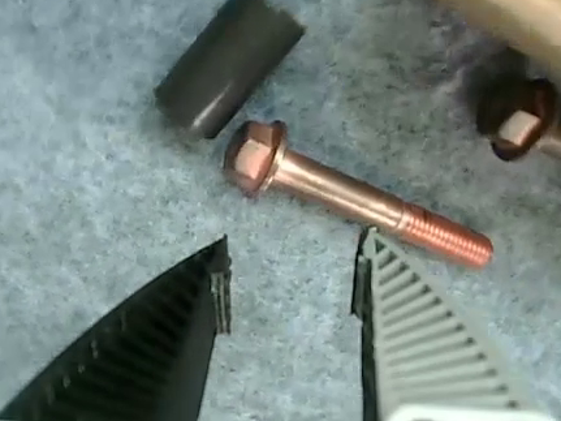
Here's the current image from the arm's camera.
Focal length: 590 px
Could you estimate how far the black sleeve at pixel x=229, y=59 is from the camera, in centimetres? The distance between the lens and the black sleeve at pixel x=229, y=59 is 12.7 centimetres.
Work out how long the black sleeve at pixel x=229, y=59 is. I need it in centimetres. Lengthwise, the black sleeve at pixel x=229, y=59 comes in at around 3.4 centimetres.
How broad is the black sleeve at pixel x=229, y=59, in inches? To fit around the black sleeve at pixel x=229, y=59, the fingers should spread 0.6 inches.
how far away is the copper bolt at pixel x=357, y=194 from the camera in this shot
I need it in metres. In camera coordinates, the copper bolt at pixel x=357, y=194 has a depth of 0.147 metres.
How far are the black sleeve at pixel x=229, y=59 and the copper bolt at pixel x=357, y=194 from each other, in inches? The actual distance between the black sleeve at pixel x=229, y=59 and the copper bolt at pixel x=357, y=194 is close to 1.9 inches.
